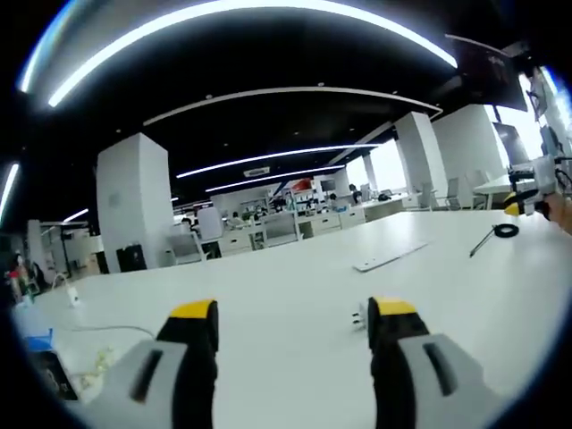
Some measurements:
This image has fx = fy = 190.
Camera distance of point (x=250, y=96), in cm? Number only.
241.7
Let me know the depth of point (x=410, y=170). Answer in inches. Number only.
157.6
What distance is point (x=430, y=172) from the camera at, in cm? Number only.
334.0
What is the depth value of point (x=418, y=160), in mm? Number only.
3625
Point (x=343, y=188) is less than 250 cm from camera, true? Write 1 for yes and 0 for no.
0
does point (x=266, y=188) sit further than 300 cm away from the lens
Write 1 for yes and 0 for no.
1
